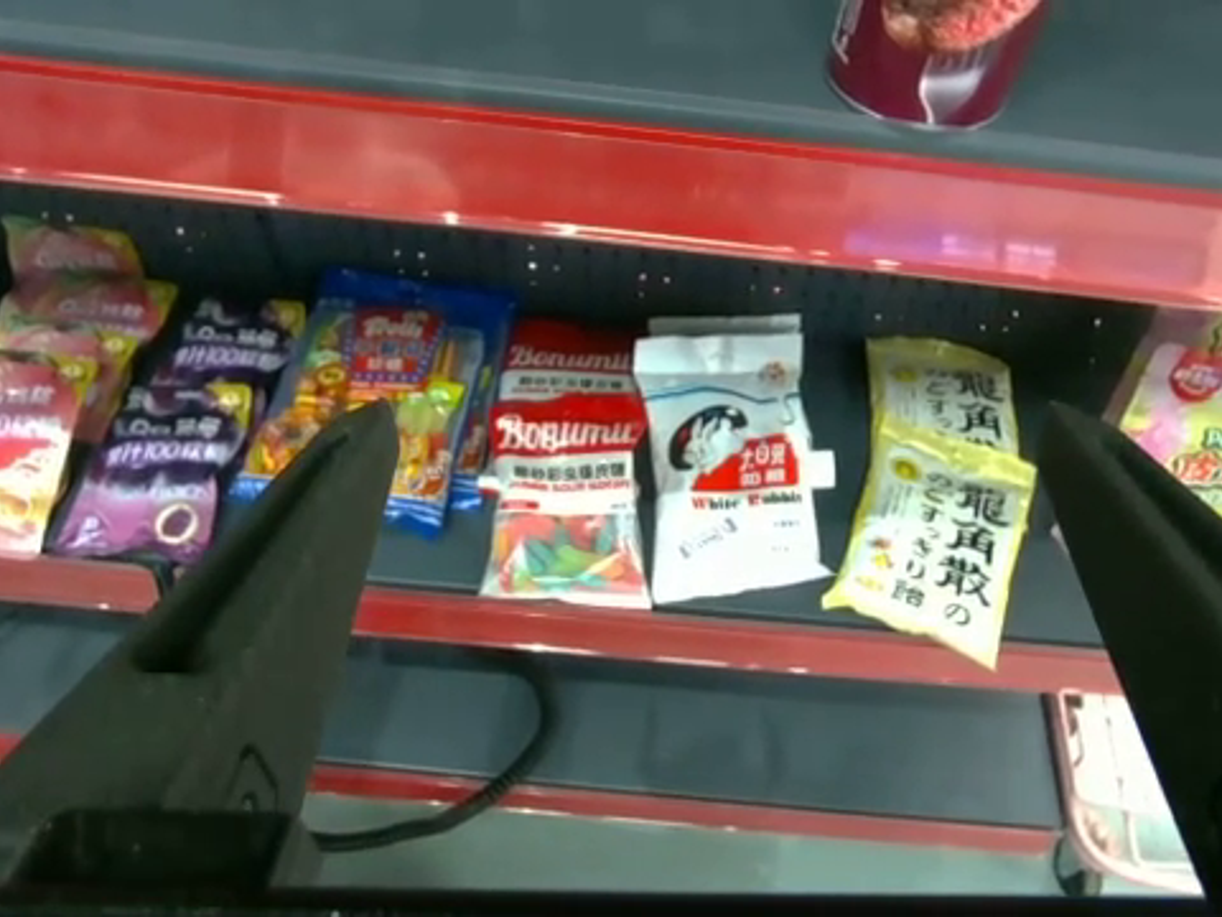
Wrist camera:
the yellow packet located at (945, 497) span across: 4.9 inches
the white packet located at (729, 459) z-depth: 26.0 inches
